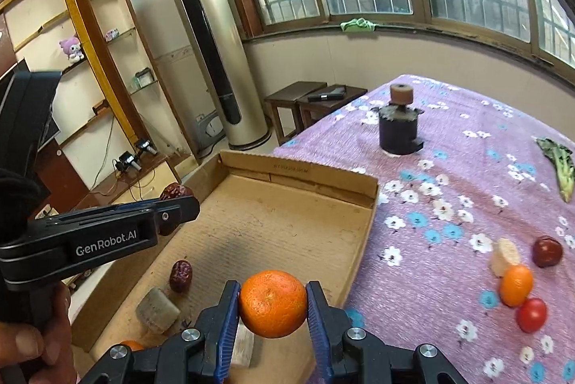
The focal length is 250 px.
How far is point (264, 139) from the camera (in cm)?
199.5
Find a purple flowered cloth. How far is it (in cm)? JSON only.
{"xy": [481, 182], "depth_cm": 22.8}
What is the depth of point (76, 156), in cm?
139.8
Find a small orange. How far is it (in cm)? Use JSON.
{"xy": [272, 299], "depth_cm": 10.6}
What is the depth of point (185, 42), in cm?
151.0
